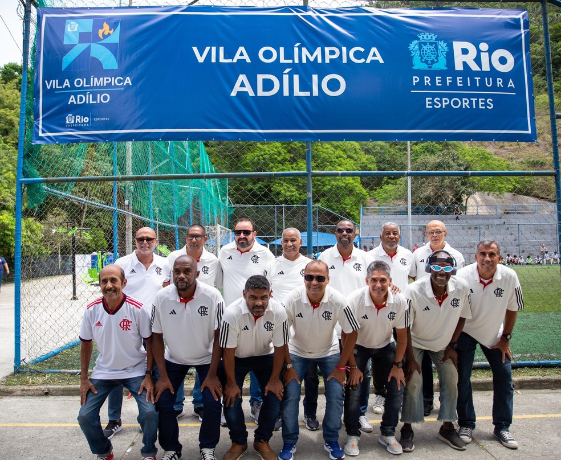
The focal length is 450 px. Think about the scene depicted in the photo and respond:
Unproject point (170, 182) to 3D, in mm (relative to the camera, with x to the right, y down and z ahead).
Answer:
(-3350, -1453, 13648)

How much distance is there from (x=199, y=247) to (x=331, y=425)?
87.4 inches

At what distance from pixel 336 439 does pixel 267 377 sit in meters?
0.78

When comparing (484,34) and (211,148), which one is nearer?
(484,34)

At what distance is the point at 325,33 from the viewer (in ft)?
18.8

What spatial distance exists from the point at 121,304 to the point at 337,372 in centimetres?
196

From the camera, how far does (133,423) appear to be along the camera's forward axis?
14.8 feet

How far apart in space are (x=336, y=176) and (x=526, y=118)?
2.73 meters

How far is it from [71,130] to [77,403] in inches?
130

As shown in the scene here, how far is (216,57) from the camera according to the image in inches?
223

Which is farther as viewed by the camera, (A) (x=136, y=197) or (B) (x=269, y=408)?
(A) (x=136, y=197)

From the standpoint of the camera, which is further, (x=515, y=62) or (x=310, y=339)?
(x=515, y=62)

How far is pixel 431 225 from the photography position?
17.0 ft

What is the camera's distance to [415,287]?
4.13 meters

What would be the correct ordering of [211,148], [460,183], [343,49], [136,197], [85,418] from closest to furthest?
[85,418] < [343,49] < [136,197] < [211,148] < [460,183]

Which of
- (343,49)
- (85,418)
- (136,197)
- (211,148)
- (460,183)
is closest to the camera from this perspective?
(85,418)

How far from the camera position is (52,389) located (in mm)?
5211

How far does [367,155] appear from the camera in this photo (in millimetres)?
10656

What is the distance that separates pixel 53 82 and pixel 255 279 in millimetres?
4050

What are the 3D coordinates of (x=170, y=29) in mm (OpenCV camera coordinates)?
(-1403, -2569, 5715)

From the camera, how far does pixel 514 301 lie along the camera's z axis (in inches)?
166

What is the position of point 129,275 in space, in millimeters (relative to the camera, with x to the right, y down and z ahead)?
(-1586, 483, 4703)

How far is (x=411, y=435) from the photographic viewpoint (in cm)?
394
